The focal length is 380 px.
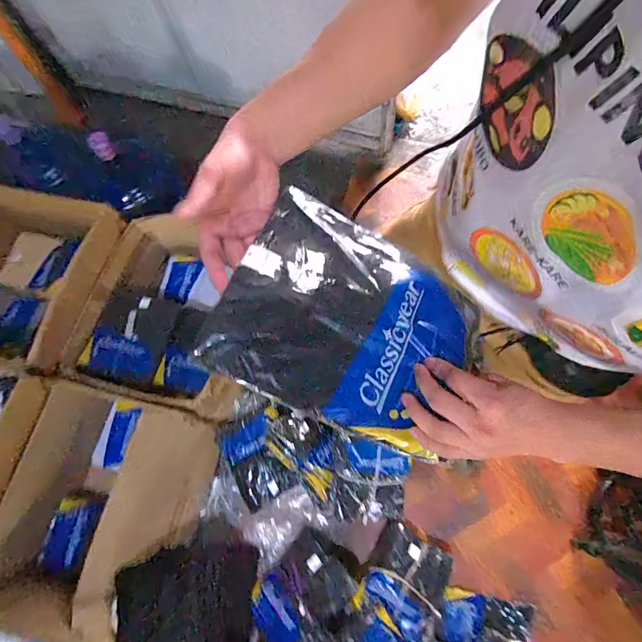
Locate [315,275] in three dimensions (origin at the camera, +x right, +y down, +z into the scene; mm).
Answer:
(-5, -46, 387)

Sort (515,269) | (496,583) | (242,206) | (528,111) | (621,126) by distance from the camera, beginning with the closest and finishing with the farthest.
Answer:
(621,126), (528,111), (515,269), (242,206), (496,583)

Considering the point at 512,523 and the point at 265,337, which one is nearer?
the point at 265,337

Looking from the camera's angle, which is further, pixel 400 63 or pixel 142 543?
pixel 142 543

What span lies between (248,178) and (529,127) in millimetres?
242

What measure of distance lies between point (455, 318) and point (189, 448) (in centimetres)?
117.2

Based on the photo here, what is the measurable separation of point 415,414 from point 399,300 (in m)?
0.118

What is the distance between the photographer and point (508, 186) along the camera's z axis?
0.910ft

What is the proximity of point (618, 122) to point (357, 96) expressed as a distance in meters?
0.258

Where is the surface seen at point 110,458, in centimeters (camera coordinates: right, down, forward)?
(-69.4, 45.9, 129.0)

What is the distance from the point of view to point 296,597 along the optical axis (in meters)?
1.084

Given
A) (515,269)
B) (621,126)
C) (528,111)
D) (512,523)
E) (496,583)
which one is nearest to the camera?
(621,126)

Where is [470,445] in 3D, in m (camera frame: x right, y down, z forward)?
(0.130, 0.108, 0.316)

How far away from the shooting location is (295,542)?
1.190 metres

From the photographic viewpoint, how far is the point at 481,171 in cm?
30.5

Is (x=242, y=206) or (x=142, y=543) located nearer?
(x=242, y=206)

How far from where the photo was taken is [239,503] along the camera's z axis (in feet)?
4.009

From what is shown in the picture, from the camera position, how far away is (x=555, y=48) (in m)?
0.196

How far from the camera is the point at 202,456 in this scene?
130.9 centimetres

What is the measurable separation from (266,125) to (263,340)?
0.694ft

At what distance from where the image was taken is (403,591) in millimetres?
1047

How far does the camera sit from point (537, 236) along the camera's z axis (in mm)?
284

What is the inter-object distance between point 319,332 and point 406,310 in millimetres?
93
